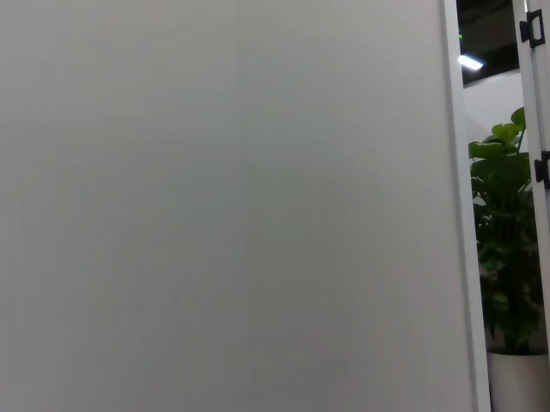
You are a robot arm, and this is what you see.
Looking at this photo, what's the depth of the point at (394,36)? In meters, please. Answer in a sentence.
The z-distance from the camera to the point at (394,36) is 0.952 m.
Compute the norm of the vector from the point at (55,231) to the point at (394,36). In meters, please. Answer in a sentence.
The straight-line distance between the point at (55,231) and the point at (394,36) is 0.695 m.
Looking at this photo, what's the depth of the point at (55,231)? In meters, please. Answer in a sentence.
The range from the camera to the point at (55,231) is 0.520 m.
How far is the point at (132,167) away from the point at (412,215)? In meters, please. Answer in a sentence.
The direct distance between the point at (132,167) and the point at (412,215) works out to 0.551 m.
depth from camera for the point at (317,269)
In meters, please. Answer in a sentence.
Relative to the camera, the point at (317,269) sits at a depth of 0.767 m.
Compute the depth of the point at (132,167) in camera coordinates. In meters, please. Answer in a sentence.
The z-distance from the camera to the point at (132,167) is 0.581 m.
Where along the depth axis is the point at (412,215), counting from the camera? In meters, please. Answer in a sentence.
From the viewpoint of this photo, the point at (412,215) is 0.949 m away.
